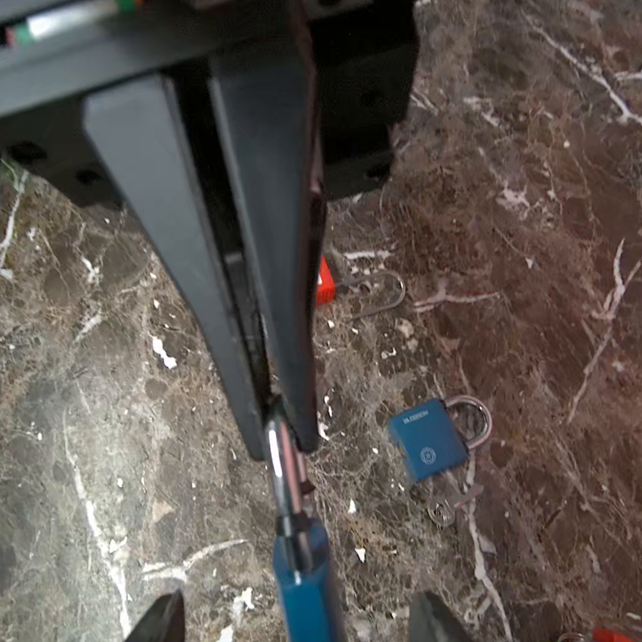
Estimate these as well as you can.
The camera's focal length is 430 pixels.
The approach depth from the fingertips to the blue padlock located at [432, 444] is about 0.180 m.
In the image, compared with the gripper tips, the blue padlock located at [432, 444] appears higher.
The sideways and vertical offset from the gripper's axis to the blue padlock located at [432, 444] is 0.098 m to the right and 0.089 m down.
